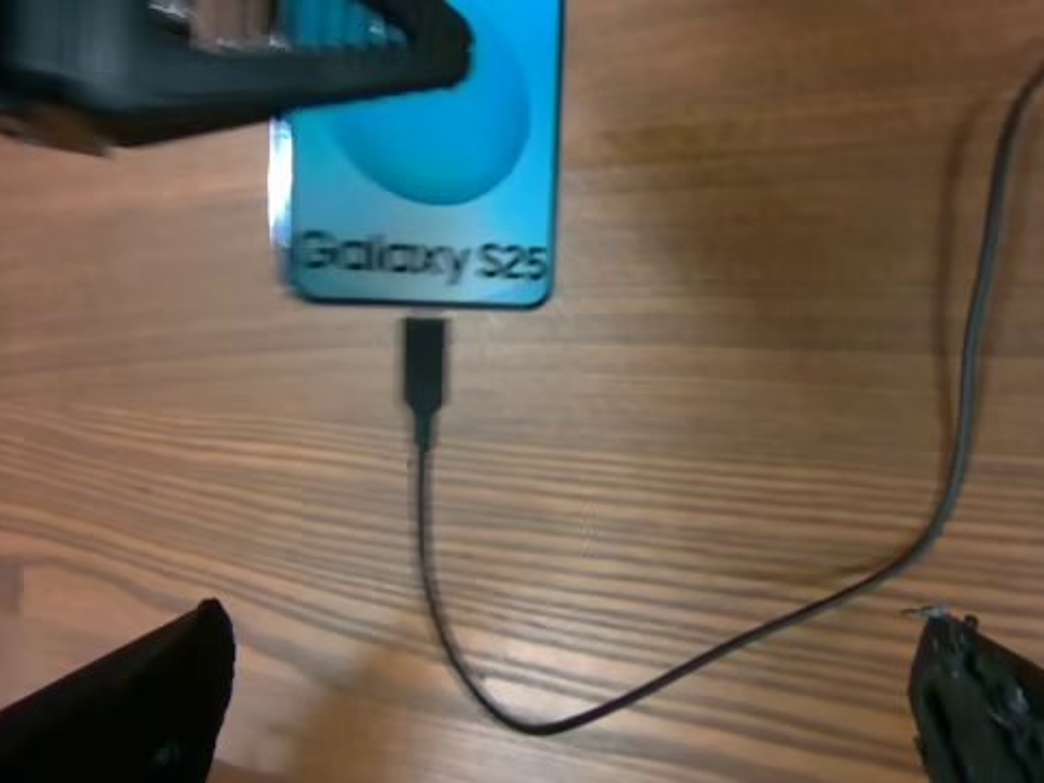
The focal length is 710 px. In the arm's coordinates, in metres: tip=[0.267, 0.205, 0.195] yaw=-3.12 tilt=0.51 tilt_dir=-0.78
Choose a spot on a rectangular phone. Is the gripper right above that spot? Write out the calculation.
Rectangular phone: pixel (414, 175)
Spot straight below the gripper: (762, 443)
Offset right in the picture ≈ -0.064 m
Offset up in the picture ≈ 0.080 m
Picture right, in the arm's axes = (cos(yaw), sin(yaw)) = (cos(-3.12), sin(-3.12)) = (-1.000, -0.022)
Picture up, in the arm's axes = (-sin(yaw), cos(yaw)) = (0.022, -1.000)
Move = offset right × picture right + offset up × picture up = -0.064 × (-1.000, -0.022) + 0.080 × (0.022, -1.000) = (0.066, -0.079) m
New position = tip + move = (0.267, 0.205) + (0.066, -0.079) = (0.333, 0.126) m
Length of the move = √(0.066² + (-0.079)²) = 0.103 m
Lined up (within 0.02 m)? 0.103 ≥ 0.02, so no
